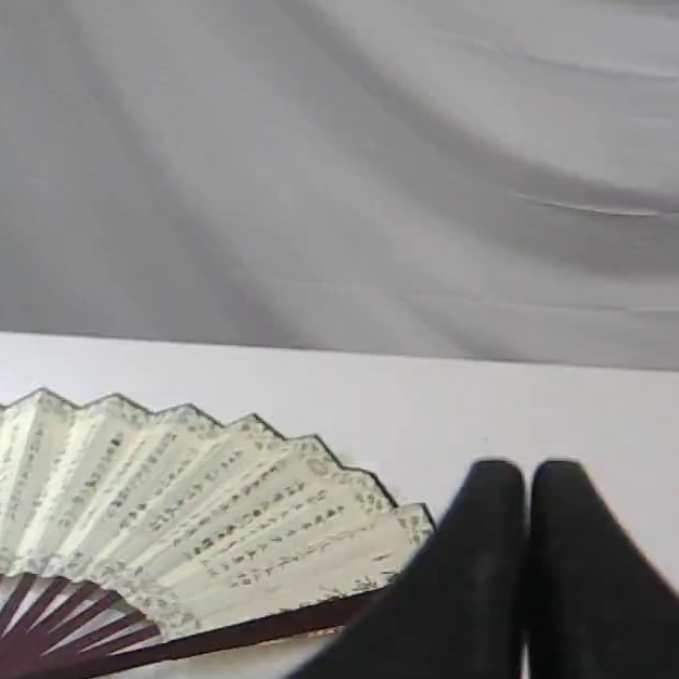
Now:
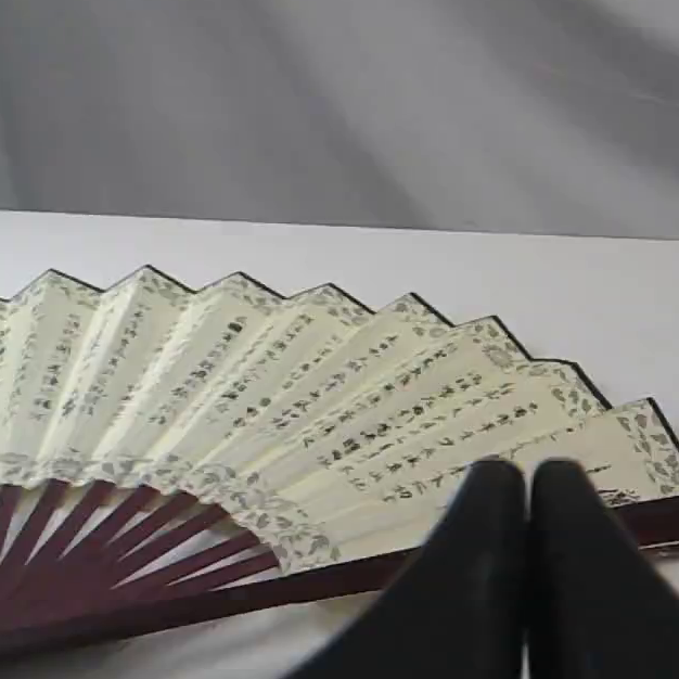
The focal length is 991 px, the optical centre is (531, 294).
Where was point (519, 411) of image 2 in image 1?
[330, 513]
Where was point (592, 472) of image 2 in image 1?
[379, 559]
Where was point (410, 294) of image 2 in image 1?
[252, 415]
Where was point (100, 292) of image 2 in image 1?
[3, 409]
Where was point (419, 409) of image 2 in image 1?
[257, 512]
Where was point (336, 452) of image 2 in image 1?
[197, 549]
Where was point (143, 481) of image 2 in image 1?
[59, 572]
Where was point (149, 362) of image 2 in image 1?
[50, 473]
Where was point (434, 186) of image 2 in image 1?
[272, 250]
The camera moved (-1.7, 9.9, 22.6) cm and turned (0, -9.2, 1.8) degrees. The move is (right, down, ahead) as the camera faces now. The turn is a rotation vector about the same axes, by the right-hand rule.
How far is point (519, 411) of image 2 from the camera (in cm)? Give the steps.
In image 1: (330, 513)
Lens distortion: small
With the camera's turn undone = (330, 513) rotated by (0, 9.2, -1.8) degrees = (499, 513)
Shift in y = 513 - 411 = 102 px
Pixels from centre = 513 - 294 = 219 px
Depth = (focal length × move down - pixels from centre × move ahead) / shift = (991 × 9.9 - 219 × 22.6) / 102 = (9810.9 - 4949.4) / 102 = 4861.5 / 102 = 47.7 cm
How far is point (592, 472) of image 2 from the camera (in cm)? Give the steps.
In image 1: (379, 559)
Lens distortion: small
With the camera's turn undone = (379, 559) rotated by (0, 9.2, -1.8) degrees = (548, 558)
Shift in y = 558 - 472 = 86 px
Pixels from centre = 558 - 294 = 264 px
Depth = (focal length × move down - pixels from centre × move ahead) / shift = (991 × 9.9 - 264 × 22.6) / 86 = (9810.9 - 5966.4) / 86 = 3844.5 / 86 = 44.7 cm
